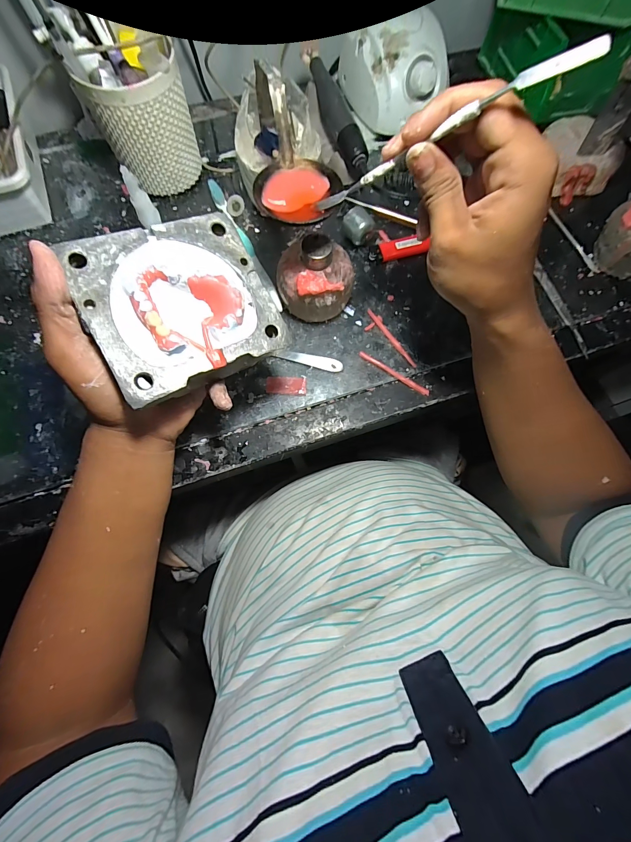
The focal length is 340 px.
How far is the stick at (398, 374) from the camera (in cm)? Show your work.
Opposite edges: (358, 353), (429, 395)
Real span across the view ≈ 8.3 cm
Span in the image = √((429 - 358)² + (395 - 353)²) = 82 px
Depth = focal length · real span / span in the image = 340 · 8.3 / 82 = 34.4 cm
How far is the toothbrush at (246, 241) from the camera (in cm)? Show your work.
Opposite edges: (207, 182), (282, 306)
Real span across the view ≈ 16.3 cm
Span in the image = √((282 - 207)² + (306 - 182)²) = 145 px
Depth = focal length · real span / span in the image = 340 · 16.3 / 145 = 38.2 cm
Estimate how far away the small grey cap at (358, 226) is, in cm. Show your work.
Opposite edges: (345, 213), (370, 239)
Real span across the view ≈ 4.1 cm
Span in the image = √((370 - 345)² + (239 - 213)²) = 36 px
Depth = focal length · real span / span in the image = 340 · 4.1 / 36 = 38.7 cm
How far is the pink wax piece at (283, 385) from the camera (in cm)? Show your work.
Opposite edges: (265, 386), (306, 386)
Real span across the view ≈ 4.1 cm
Span in the image = 306 - 265 = 41 px
Depth = focal length · real span / span in the image = 340 · 4.1 / 41 = 34.0 cm
